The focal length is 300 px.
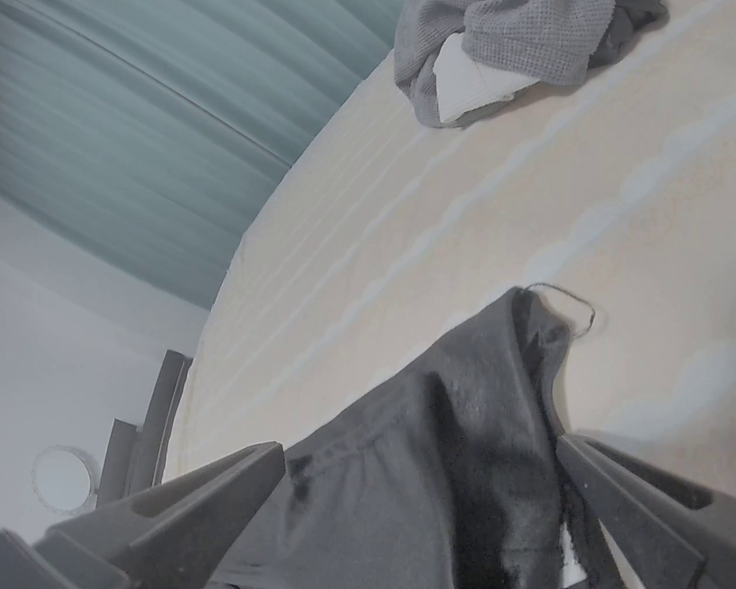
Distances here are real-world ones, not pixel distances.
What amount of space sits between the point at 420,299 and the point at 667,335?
0.419ft

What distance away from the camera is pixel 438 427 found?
0.123 m

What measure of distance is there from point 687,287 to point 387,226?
212 mm

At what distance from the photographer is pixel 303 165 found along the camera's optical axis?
3.132 feet

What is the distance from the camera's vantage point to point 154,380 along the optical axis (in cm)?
202.5

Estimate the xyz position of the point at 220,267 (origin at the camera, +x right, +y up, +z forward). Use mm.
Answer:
(-1081, 196, 2124)

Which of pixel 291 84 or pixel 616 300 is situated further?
pixel 291 84

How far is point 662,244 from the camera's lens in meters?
0.078

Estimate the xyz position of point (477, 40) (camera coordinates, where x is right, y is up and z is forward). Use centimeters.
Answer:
(6.5, 16.6, 15.0)

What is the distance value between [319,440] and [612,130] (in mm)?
255

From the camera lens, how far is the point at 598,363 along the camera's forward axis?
8.5cm

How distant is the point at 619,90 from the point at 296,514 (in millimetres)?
336

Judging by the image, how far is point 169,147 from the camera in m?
1.439

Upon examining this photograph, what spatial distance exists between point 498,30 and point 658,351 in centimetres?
19.2

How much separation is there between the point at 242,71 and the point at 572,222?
162.2 cm

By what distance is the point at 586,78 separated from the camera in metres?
0.136

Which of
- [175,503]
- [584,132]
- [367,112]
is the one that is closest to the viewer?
[175,503]

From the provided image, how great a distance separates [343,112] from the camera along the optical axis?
86.8 centimetres

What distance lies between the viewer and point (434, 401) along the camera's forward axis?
0.129 m

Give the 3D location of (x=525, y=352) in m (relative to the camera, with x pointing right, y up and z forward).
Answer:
(0.059, -0.022, 0.102)

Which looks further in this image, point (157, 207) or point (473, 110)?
point (157, 207)

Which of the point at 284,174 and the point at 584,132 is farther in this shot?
the point at 284,174

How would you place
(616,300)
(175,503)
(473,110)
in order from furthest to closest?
(473,110), (616,300), (175,503)
